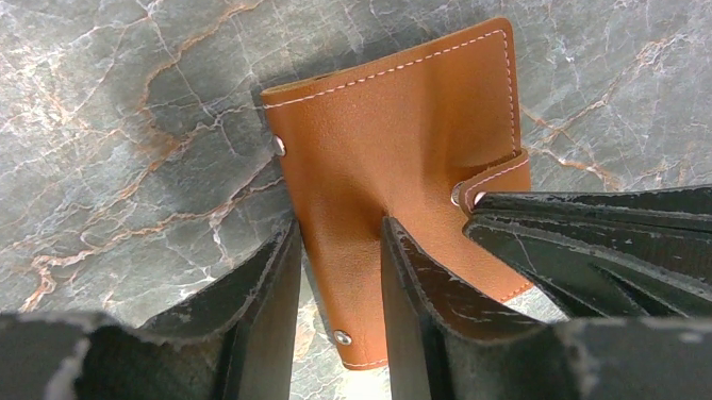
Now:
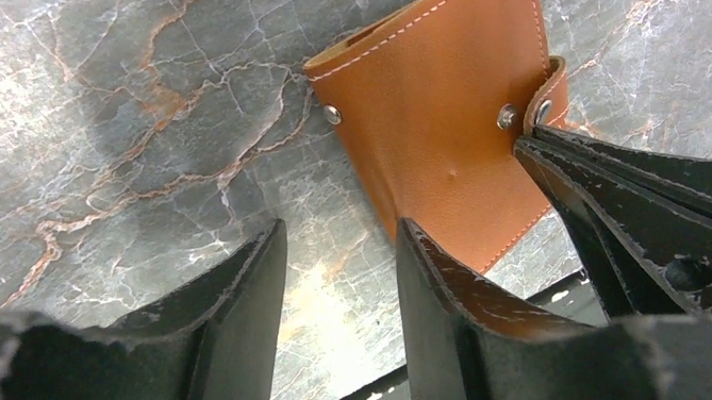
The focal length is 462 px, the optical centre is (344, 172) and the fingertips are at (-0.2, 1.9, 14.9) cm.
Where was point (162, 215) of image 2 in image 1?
[154, 251]
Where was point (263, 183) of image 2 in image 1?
[255, 222]
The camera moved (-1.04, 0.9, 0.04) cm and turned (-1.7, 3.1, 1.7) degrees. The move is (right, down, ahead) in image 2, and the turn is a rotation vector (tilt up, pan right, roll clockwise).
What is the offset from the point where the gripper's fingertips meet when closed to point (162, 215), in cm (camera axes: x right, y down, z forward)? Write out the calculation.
Same point in image 1: (154, 251)
Lens distortion: small
Without the rotation = (154, 251) rotated by (1.7, -3.1, -1.7) degrees = (127, 245)
Disparity in x = 127 - 162 = -35 px
Pixels from centre = 127 - 344 = -217 px
Depth = (focal length · move right - pixels from centre · move ahead) / disparity = (462 · (-1.04) - (-217) · 0.04) / (-35) = (-480.48 - (-8.68)) / (-35) = -471.8 / (-35) = 13.5 cm
Right of the camera = (x - centre x) · depth / focal length = (162 - 344) · 13.5 / 462 = -5.3 cm
Down from the camera = (y - centre y) · depth / focal length = (215 - 172) · 13.5 / 462 = 1.3 cm
Offset = (right, down, depth) - fingertips = (-5.3, 1.3, 13.5) - (-0.2, 1.9, 14.9) = (-5.1, -0.6, -1.4) cm
Would the fingertips close on that exact spot? no
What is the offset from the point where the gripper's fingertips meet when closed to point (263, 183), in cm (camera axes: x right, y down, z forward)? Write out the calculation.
Same point in image 1: (255, 222)
Lens distortion: small
Without the rotation = (255, 222) rotated by (1.7, -3.1, -1.7) degrees = (230, 212)
Disparity in x = 230 - 263 = -33 px
Pixels from centre = 230 - 344 = -114 px
Depth = (focal length · move right - pixels from centre · move ahead) / disparity = (462 · (-1.04) - (-114) · 0.04) / (-33) = (-480.48 - (-4.56)) / (-33) = -475.92 / (-33) = 14.4 cm
Right of the camera = (x - centre x) · depth / focal length = (263 - 344) · 14.4 / 462 = -2.5 cm
Down from the camera = (y - centre y) · depth / focal length = (183 - 172) · 14.4 / 462 = 0.3 cm
Offset = (right, down, depth) - fingertips = (-2.5, 0.3, 14.4) - (-0.2, 1.9, 14.9) = (-2.3, -1.6, -0.5) cm
Would the fingertips close on that exact spot? maybe
